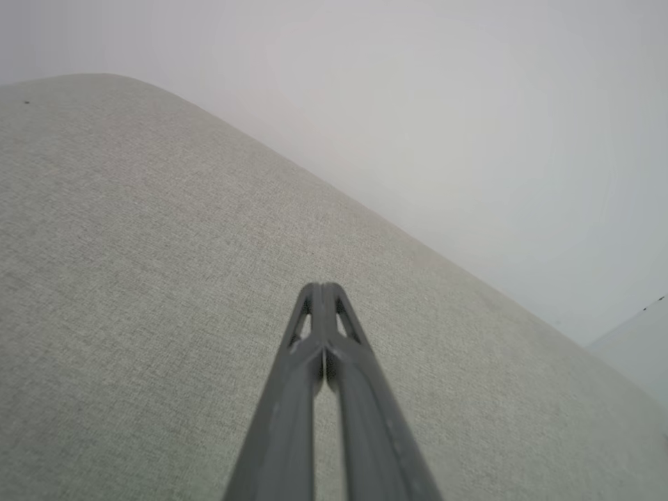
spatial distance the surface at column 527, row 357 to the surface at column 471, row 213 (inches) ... 13
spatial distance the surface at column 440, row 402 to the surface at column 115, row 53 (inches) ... 27
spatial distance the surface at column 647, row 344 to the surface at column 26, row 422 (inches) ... 42
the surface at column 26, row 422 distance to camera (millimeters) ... 133
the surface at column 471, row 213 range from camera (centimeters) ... 64
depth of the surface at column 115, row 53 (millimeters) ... 538
